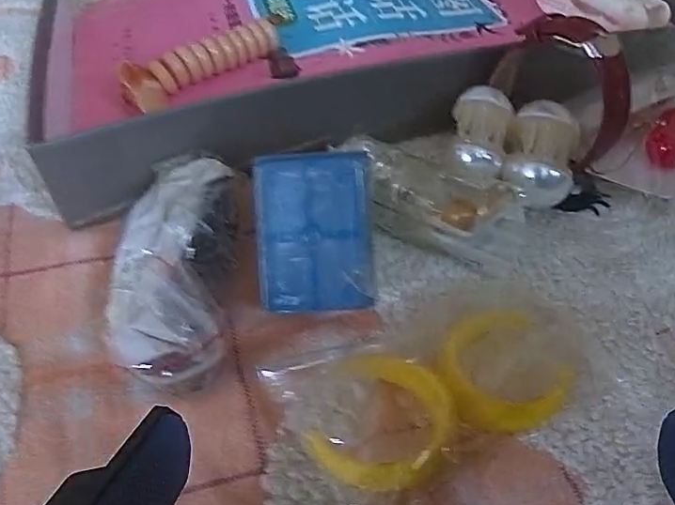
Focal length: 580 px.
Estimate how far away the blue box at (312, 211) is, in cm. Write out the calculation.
Physical size: about 4.2 cm
Opposite edges: (310, 153), (318, 311)
Size in pixels = sqrt((318 - 310)^2 + (311 - 153)^2) = 158 px
Distance from the camera = focal length * physical size / size in pixels = 580 * 4.2 / 158 = 15.4 cm
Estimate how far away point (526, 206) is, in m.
0.19
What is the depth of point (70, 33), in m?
0.24
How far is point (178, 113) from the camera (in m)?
0.16
